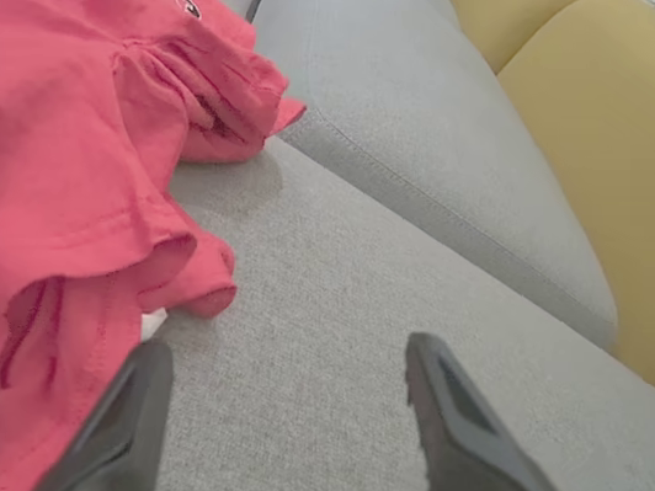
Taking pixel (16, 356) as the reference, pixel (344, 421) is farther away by 8.1 cm.
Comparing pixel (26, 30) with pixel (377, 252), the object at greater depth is pixel (377, 252).
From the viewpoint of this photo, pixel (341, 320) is 30.2 cm away.
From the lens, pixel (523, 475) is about 7.3 cm away.
